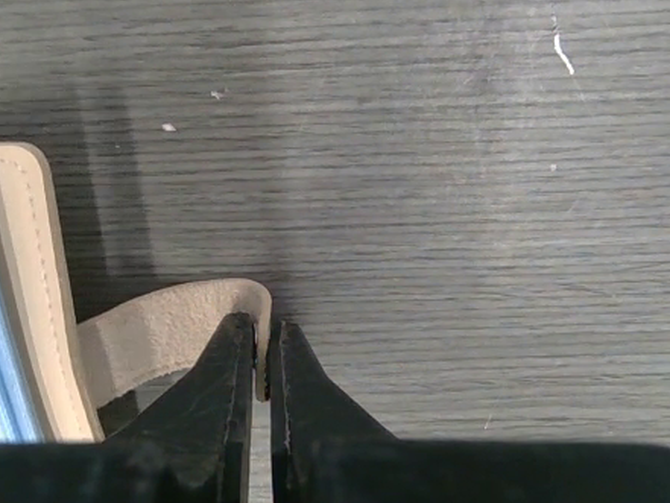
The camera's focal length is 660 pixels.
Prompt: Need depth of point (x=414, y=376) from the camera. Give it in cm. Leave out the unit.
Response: 16.0

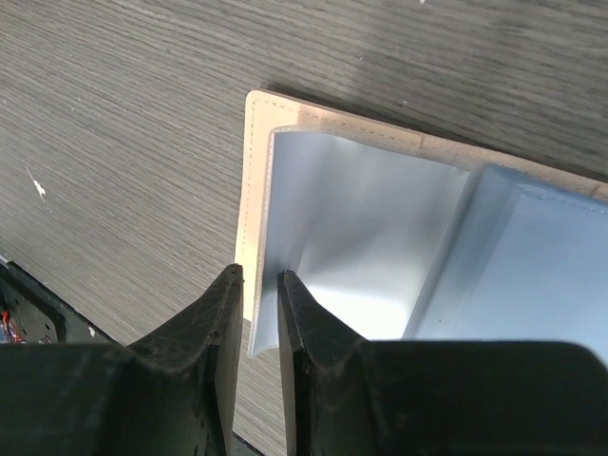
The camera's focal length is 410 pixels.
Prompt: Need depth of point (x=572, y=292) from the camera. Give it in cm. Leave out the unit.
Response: 11.7

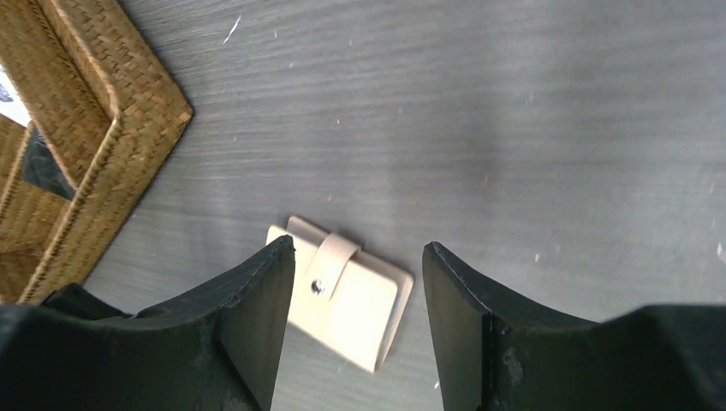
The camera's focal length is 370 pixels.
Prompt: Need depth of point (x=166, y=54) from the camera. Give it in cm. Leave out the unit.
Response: 31.4

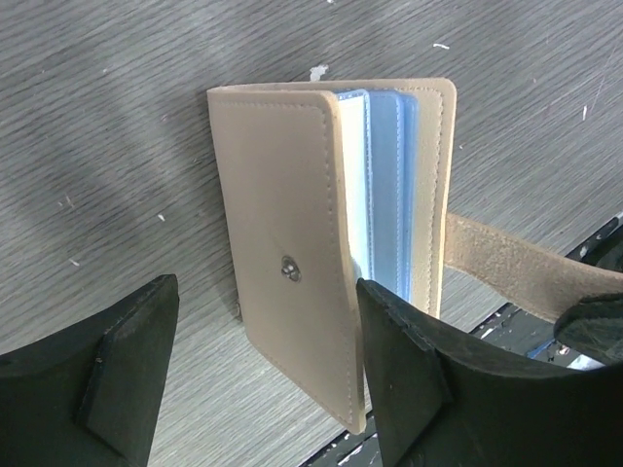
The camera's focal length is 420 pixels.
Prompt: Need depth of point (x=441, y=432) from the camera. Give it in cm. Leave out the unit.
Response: 7.9

